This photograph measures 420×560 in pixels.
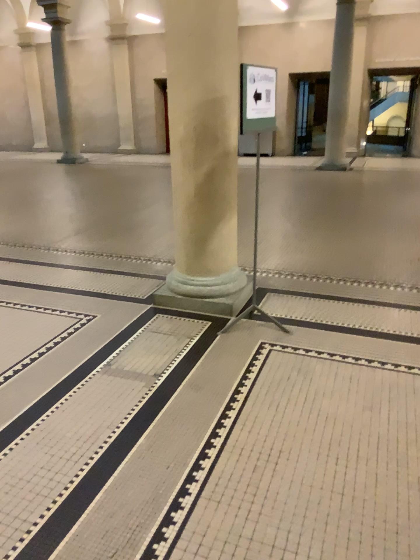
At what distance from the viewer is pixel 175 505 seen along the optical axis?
6.37 ft

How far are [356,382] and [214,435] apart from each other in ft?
3.20

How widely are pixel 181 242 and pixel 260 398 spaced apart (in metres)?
1.58

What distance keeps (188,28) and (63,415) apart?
266 centimetres

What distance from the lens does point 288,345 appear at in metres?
3.24

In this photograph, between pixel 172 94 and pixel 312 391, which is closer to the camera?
pixel 312 391

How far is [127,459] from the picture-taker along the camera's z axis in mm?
2205

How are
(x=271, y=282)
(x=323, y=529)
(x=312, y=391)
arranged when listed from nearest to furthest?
(x=323, y=529) → (x=312, y=391) → (x=271, y=282)

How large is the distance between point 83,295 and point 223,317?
1.34m

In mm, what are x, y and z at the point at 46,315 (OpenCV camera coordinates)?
(-1339, 338, 3797)

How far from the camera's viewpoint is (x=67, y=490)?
2.02m

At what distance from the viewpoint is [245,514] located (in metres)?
1.90

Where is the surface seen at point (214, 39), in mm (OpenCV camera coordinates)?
(37, -1629, 3215)

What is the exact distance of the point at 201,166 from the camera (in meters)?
3.52

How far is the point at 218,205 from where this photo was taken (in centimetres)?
360

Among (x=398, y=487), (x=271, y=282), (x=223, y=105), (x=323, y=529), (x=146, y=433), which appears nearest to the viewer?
(x=323, y=529)

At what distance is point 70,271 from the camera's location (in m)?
4.76

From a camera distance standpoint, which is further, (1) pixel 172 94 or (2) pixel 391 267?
(2) pixel 391 267

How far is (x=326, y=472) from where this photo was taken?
2.11m

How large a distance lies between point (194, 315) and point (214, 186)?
105 centimetres

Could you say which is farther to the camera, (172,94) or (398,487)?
(172,94)

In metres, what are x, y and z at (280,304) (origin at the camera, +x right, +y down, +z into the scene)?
(0.60, 0.25, 3.90)

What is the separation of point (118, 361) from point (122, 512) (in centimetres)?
124
